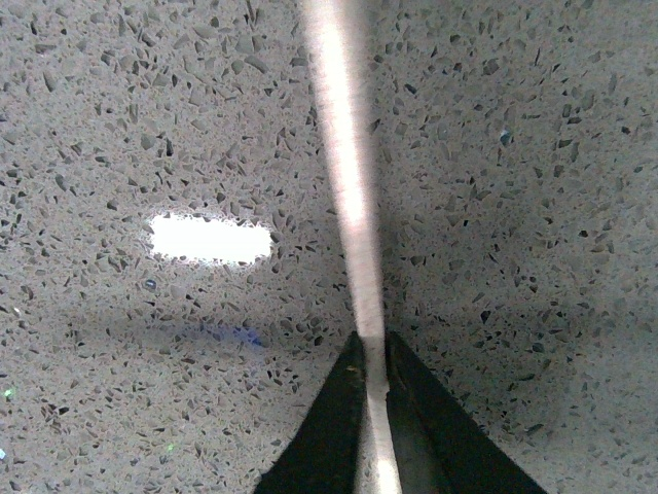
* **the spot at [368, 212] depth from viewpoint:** 95 mm
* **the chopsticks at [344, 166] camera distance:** 92 mm
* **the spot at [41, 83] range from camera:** 90 mm
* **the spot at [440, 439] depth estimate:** 71 mm
